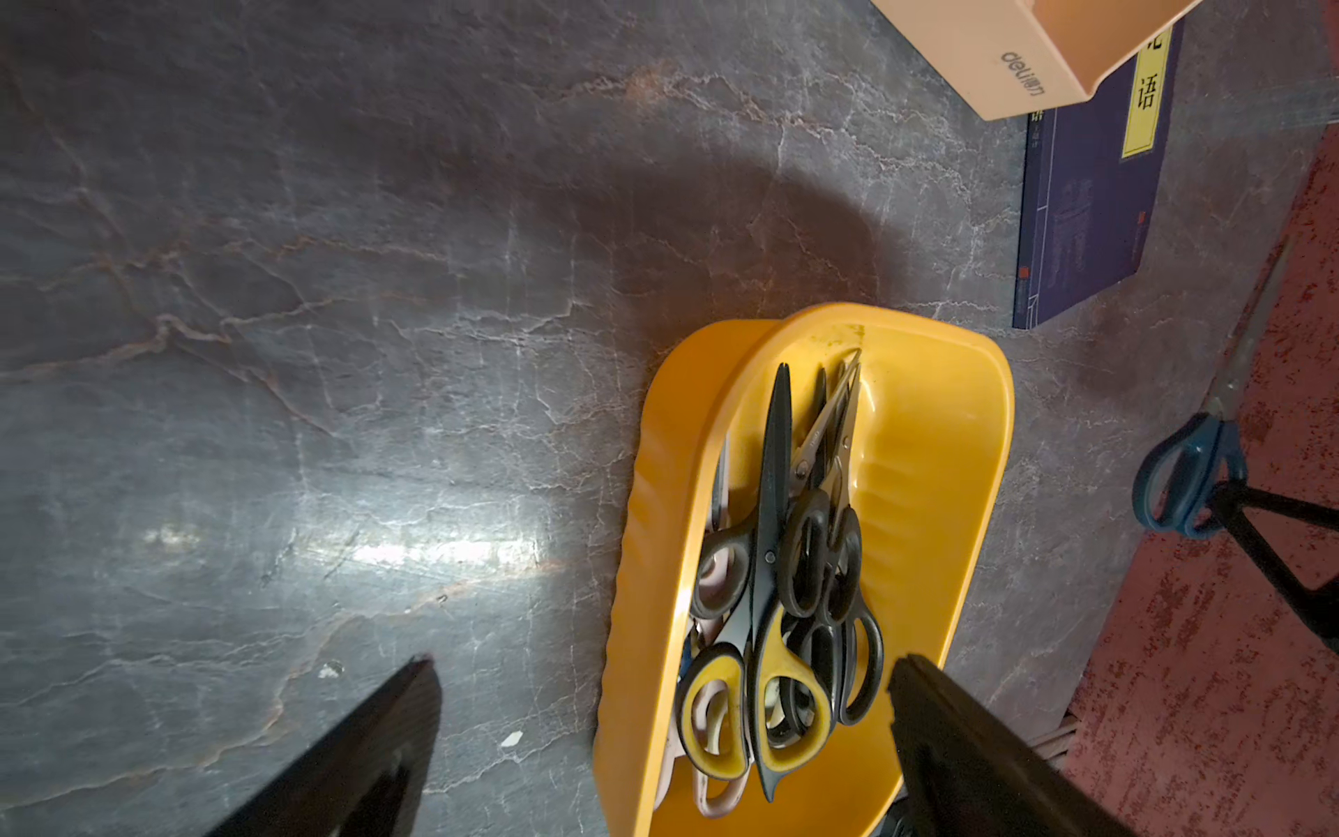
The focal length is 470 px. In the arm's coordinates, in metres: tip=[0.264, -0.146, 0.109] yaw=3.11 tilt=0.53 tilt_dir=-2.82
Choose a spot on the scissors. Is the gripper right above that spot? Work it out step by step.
Scissors: pixel (1201, 446)
Spot straight below the gripper: (539, 488)
Offset right in the image ~ 0.367 m
Offset up in the image ~ -0.021 m, after correcting for the viewing angle (in raw pixels, the point is above the landing spot)
Image right, in the arm's axes = (cos(yaw), sin(yaw)) = (cos(3.11), sin(3.11)) = (-1.000, 0.032)
Image up, in the arm's axes = (-sin(yaw), cos(yaw)) = (-0.032, -1.000)
Move = offset right * image right + offset up * image up = 0.367 * (-1.000, 0.032) + (-0.021) * (-0.032, -1.000) = (-0.366, 0.033) m
New position = tip + move = (0.264, -0.146) + (-0.366, 0.033) = (-0.102, -0.113) m
Distance to move = sqrt((-0.366)**2 + 0.033**2) = 0.367 m
Lined up (within 0.02 m)? 0.367 >= 0.02, so no
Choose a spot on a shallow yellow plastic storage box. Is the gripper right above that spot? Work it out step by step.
Shallow yellow plastic storage box: pixel (936, 385)
Spot straight below the gripper: (539, 488)
Offset right in the image ~ 0.170 m
Offset up in the image ~ 0.026 m
Image right, in the arm's axes = (cos(yaw), sin(yaw)) = (cos(3.11), sin(3.11)) = (-1.000, 0.032)
Image up, in the arm's axes = (-sin(yaw), cos(yaw)) = (-0.032, -1.000)
Move = offset right * image right + offset up * image up = 0.170 * (-1.000, 0.032) + 0.026 * (-0.032, -1.000) = (-0.171, -0.021) m
New position = tip + move = (0.264, -0.146) + (-0.171, -0.021) = (0.093, -0.167) m
Distance to move = sqrt((-0.171)**2 + (-0.021)**2) = 0.172 m
Lined up (within 0.02 m)? 0.172 >= 0.02, so no
